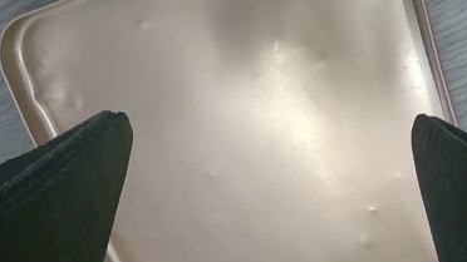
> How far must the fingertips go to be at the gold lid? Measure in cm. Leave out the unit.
8.0
